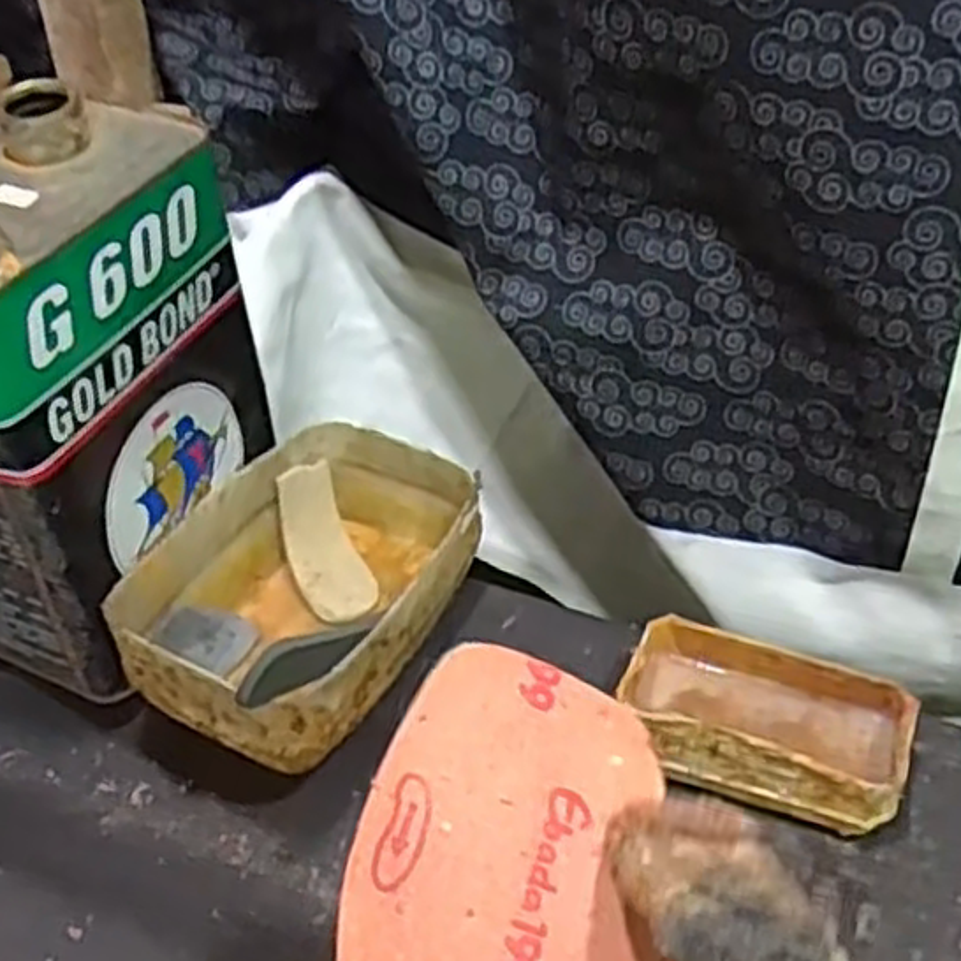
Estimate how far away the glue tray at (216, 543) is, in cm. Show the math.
Edges: (417, 447), (181, 725)
Physical size ≈ 18.4 cm
Size in the image = √((417 − 181)² + (725 − 447)²) = 365 px
Focal length ≈ 1140 px
Depth = focal length × physical size / size in the image = 1140 × 18.4 / 365 = 57.5 cm
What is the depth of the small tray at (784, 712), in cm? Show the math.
Edges: (620, 678), (910, 771)
Physical size ≈ 14.0 cm
Size in the image = √((910 − 620)² + (771 − 678)²) = 305 px
Depth = focal length × physical size / size in the image = 1140 × 14.0 / 305 = 52.3 cm
